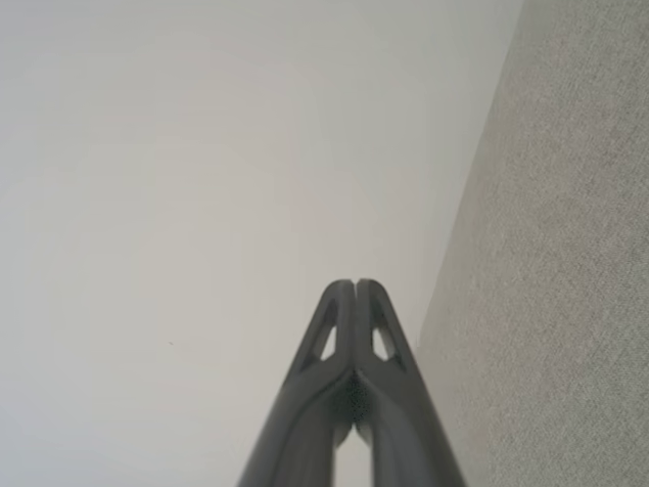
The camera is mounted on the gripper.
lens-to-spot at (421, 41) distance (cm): 56.3
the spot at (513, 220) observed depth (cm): 30.4
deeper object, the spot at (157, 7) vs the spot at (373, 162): spot at (373, 162)
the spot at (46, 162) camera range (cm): 66.9
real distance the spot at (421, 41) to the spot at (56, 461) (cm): 95.0
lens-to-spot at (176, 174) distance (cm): 67.7
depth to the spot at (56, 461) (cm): 95.6
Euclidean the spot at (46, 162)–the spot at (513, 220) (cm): 61.0
